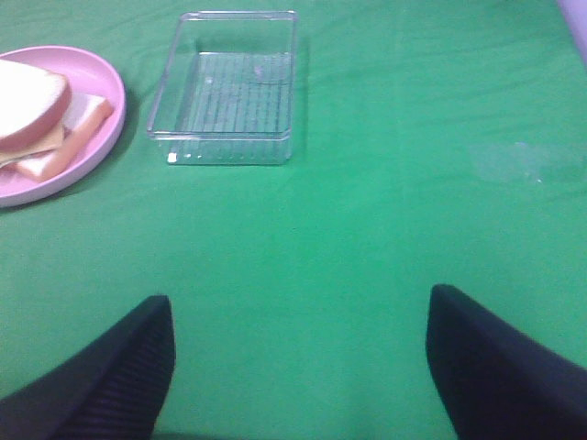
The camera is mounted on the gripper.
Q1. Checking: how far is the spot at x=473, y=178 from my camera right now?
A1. 44.2 cm

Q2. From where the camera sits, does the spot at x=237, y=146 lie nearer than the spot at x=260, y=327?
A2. no

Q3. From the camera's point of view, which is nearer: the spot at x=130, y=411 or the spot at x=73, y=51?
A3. the spot at x=130, y=411

